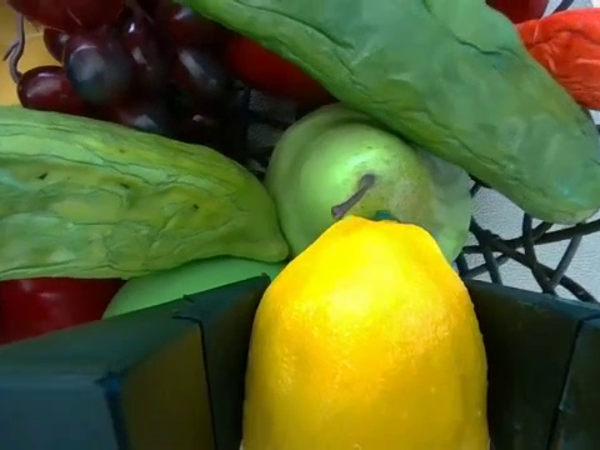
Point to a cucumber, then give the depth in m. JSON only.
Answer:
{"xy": [75, 199], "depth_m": 0.083}

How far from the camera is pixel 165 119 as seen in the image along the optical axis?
0.11 metres

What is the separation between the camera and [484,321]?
0.259 feet

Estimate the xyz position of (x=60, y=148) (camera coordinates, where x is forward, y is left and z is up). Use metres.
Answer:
(0.080, 0.046, 0.015)

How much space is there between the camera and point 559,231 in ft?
0.48

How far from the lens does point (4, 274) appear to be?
0.269ft

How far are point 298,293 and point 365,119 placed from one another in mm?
54

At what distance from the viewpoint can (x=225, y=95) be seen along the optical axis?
12.0cm

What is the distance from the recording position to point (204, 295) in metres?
0.08

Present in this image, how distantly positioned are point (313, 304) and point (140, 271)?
0.05 meters

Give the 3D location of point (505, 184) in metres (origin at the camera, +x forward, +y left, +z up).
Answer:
(0.104, -0.054, 0.011)

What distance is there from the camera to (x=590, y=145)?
100 mm

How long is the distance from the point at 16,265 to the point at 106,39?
5.8 cm

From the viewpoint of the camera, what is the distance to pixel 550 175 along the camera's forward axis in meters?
0.10

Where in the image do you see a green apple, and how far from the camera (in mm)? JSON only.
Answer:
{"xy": [341, 188], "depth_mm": 99}

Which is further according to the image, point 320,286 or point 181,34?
point 181,34

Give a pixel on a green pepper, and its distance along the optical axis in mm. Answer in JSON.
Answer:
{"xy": [449, 86], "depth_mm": 91}

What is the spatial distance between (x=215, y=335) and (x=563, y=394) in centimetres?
5.4

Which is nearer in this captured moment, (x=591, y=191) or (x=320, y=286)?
(x=320, y=286)

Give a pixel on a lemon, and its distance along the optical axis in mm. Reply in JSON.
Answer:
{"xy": [364, 336], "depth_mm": 69}
